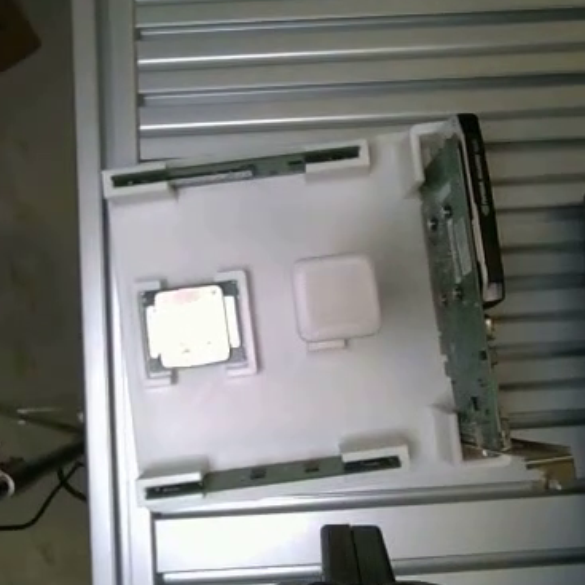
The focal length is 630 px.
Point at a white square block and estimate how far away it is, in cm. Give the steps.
Pixel: (335, 298)
Endpoints: (296, 304), (379, 298)
Apparent span = √((379 - 296)² + (304 - 298)²) = 83 px
True span ≈ 2.8 cm
Depth = focal length · true span / apparent span = 630 · 2.8 / 83 = 21.3 cm
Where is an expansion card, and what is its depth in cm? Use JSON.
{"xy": [463, 302], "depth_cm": 30.2}
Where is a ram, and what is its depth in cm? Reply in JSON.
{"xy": [251, 166], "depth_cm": 34.4}
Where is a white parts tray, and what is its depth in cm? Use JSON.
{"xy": [274, 413], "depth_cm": 35.3}
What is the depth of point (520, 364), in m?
0.36
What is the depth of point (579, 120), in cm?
37.0
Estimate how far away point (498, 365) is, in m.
0.36
